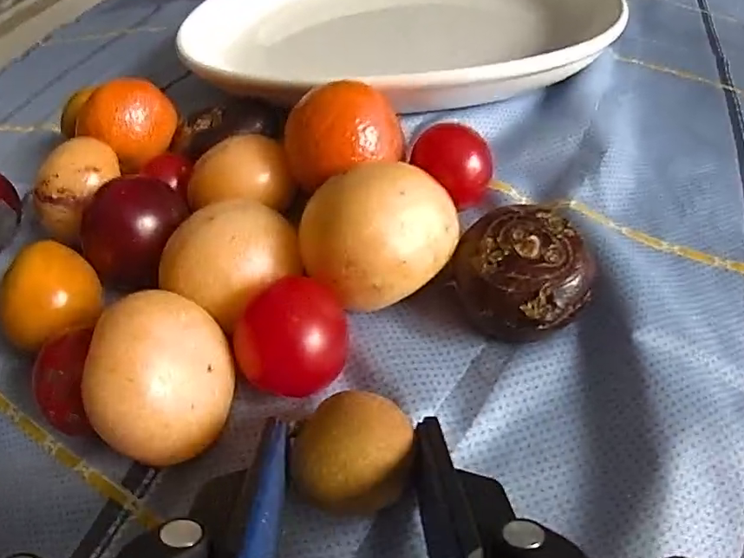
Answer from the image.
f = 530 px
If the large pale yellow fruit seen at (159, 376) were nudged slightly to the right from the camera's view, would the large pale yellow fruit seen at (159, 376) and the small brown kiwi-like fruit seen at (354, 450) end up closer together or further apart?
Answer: Closer together
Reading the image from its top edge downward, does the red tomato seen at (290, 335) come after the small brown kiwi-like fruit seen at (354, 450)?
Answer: No
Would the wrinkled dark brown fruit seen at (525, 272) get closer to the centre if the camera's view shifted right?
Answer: Yes
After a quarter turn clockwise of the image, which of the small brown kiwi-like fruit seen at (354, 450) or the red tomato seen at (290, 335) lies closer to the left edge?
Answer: The small brown kiwi-like fruit
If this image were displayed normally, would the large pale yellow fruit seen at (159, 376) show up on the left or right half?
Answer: Left
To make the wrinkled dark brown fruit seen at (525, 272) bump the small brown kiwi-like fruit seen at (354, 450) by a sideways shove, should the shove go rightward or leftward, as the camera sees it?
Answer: Leftward
